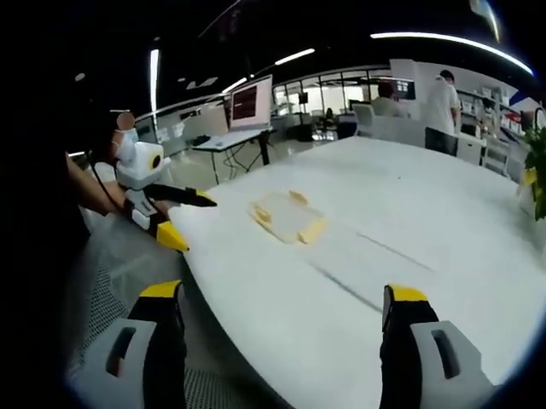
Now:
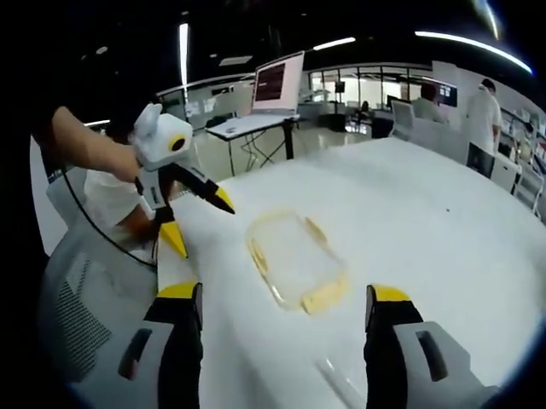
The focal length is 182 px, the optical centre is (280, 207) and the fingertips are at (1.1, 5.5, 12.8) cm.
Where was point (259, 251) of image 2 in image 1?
[263, 211]
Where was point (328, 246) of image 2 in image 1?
[309, 207]
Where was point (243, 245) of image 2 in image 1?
[245, 219]
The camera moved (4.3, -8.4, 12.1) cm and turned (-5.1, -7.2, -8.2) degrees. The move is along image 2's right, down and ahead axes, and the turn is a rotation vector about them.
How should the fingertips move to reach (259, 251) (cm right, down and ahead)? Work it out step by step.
Match in image 1: (263, 211)
Lens distortion: small
Without the rotation = (263, 211) rotated by (5.1, 7.2, 8.2) degrees = (287, 194)
Shift in y = 194 - 251 = -57 px
Pixels from centre = 194 - 207 = -13 px
Depth = (focal length × move down - pixels from centre × move ahead) / shift = (182 × (-8.4) - (-13) × 12.1) / (-57) = (-1528.8 - (-157.3)) / (-57) = -1371.5 / (-57) = 24.1 cm
Right of the camera ≈ -2.7 cm
Down from the camera ≈ 6.0 cm
Offset = (right, down, depth) - fingertips = (-2.7, 6.0, 24.1) - (1.1, 5.5, 12.8) = (-3.8, 0.5, 11.3) cm
Would the fingertips close on that exact spot? no
